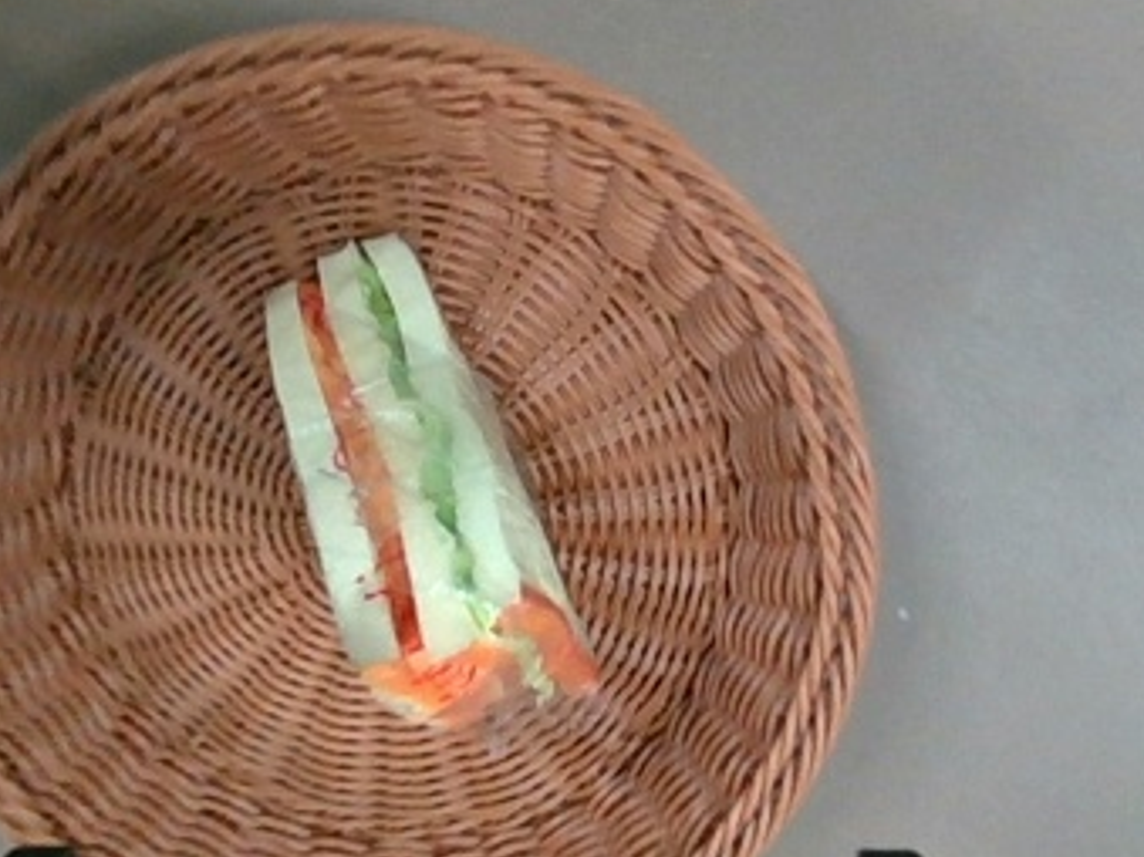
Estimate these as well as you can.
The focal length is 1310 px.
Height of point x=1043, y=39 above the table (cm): 0.0
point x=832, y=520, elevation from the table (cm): 6.2
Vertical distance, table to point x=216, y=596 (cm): 1.5
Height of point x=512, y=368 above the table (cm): 1.8
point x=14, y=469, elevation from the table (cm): 2.7
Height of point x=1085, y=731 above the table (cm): 0.0
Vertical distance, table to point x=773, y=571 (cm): 3.5
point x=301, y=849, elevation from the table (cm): 2.1
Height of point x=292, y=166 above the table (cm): 1.7
